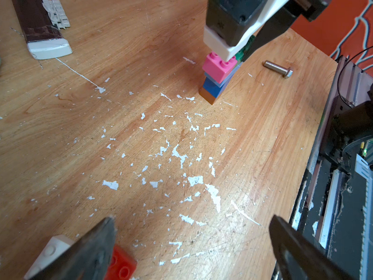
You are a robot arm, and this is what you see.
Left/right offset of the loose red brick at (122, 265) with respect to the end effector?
Left 6.8 centimeters

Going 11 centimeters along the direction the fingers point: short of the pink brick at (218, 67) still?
Yes

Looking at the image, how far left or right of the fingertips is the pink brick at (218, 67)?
Right 3.8 centimeters

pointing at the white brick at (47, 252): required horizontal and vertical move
Left 13.3 centimeters / down 6.9 centimeters

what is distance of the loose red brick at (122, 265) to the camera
15.5 centimeters

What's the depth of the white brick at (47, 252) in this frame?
14.6 centimeters

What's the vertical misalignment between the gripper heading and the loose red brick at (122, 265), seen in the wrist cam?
Down 8.9 centimeters

